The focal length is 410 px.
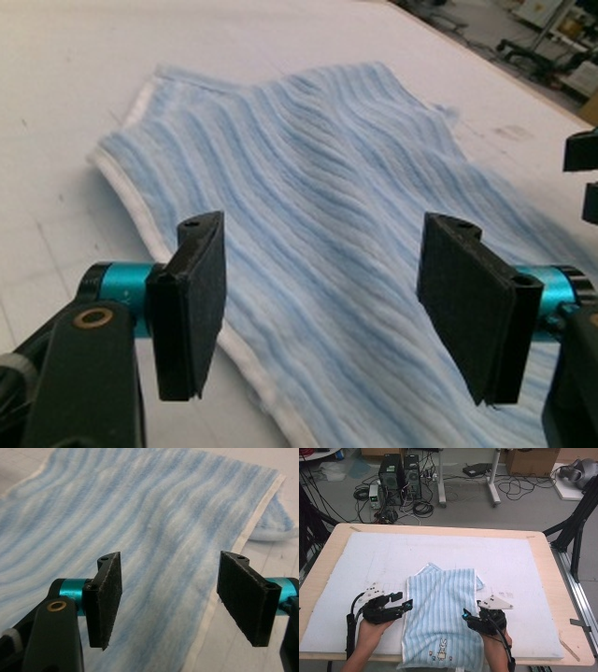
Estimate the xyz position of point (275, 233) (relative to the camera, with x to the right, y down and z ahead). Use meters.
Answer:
(-0.011, 0.005, 0.187)

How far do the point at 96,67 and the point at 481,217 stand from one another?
25.4cm

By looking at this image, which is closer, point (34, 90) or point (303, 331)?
point (303, 331)

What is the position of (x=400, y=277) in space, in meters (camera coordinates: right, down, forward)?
(0.045, 0.024, 0.183)

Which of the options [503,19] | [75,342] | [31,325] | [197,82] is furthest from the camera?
[503,19]

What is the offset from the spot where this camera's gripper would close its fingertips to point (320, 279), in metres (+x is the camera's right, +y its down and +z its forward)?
(0.003, 0.018, 0.063)

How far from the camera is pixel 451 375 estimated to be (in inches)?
6.19

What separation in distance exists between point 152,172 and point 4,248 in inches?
2.54

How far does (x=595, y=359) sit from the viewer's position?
58mm

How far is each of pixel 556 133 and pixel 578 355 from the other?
42.9 cm

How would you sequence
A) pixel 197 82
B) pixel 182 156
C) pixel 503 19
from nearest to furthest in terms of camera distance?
pixel 182 156, pixel 197 82, pixel 503 19

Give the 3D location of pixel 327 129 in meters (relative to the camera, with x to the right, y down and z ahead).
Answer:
(0.017, -0.056, 0.242)

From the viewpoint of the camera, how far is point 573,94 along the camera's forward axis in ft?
9.596

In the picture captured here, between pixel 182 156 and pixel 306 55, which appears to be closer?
pixel 182 156

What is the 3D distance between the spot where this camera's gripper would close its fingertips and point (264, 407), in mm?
61

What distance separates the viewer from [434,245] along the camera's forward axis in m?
0.099

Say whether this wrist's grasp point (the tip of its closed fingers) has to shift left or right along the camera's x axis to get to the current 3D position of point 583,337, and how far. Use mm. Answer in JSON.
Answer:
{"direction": "right", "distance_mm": 37}

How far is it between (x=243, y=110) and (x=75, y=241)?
12.2 centimetres

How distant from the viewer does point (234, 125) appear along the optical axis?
0.225m

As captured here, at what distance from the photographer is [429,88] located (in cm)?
39.5

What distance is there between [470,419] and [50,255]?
6.46 inches

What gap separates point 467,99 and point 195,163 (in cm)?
31.7

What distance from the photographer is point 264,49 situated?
33.9 cm

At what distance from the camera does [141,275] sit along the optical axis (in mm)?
76

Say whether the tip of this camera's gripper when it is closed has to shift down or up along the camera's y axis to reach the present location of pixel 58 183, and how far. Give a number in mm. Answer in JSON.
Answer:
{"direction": "up", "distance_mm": 24}

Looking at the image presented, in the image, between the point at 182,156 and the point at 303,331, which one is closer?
the point at 303,331

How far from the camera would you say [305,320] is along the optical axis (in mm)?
160
